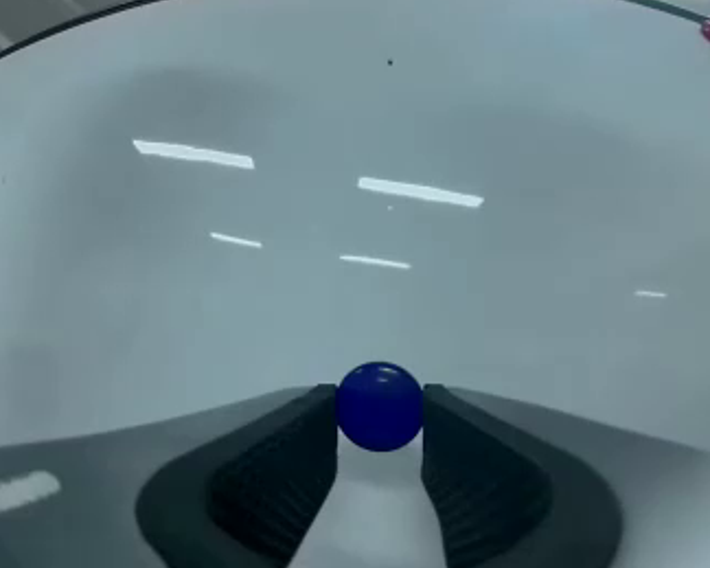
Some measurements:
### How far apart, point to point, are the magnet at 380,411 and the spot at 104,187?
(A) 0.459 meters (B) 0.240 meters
(B) 0.240 meters

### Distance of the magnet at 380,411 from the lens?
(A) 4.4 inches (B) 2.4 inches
(A) 4.4 inches

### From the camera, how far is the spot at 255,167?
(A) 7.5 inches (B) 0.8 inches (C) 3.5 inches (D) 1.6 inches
(A) 7.5 inches

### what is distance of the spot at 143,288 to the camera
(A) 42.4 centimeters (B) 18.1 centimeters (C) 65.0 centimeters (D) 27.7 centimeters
(B) 18.1 centimeters

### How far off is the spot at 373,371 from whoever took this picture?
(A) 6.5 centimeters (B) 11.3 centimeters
(B) 11.3 centimeters

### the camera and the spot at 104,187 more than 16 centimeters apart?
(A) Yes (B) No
(A) Yes

